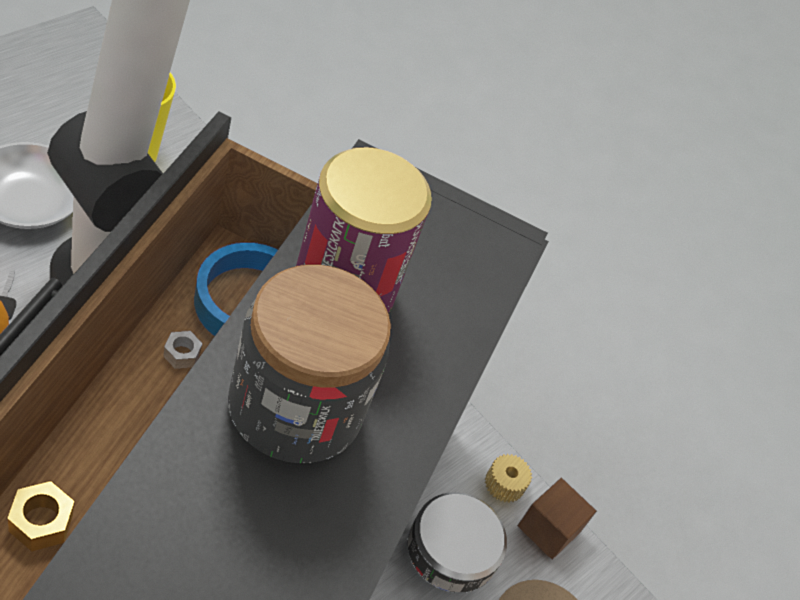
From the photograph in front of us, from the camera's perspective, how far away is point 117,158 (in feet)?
3.199

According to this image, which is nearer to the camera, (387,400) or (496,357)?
(387,400)

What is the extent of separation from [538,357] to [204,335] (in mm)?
1206

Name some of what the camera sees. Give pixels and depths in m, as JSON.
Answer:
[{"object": "gear", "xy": [508, 478], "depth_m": 1.097}]

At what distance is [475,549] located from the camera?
103.0cm

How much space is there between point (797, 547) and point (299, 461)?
1.464 m

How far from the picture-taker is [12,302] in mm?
1110

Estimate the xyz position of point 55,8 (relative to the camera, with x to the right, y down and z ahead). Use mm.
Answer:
(-686, -580, 2341)

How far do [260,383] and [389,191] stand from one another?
6.08 inches

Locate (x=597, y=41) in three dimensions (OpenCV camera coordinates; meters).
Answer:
(0.453, -0.593, 2.697)

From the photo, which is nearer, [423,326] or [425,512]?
[423,326]

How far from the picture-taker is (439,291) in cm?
85.8

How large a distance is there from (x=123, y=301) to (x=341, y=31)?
1.725 m

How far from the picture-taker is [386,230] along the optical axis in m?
0.736

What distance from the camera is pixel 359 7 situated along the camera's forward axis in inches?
101.14

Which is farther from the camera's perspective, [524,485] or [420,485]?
[524,485]

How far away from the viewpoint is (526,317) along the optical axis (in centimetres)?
213.6

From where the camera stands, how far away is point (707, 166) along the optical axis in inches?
99.10
